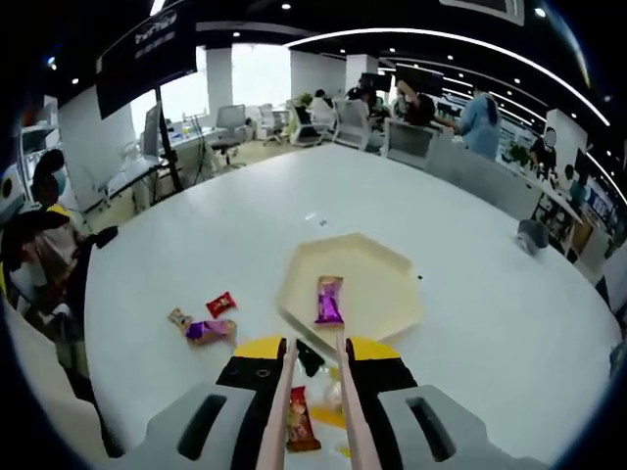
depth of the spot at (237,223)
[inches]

17.6 in from the camera.

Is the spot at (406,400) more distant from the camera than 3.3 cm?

yes

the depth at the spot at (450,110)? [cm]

About 439.8 cm.

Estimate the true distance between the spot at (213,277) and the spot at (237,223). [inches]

It's about 6.3 in.

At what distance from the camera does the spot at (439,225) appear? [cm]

It's about 45.9 cm away.

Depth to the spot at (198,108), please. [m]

Close to 3.279 m.

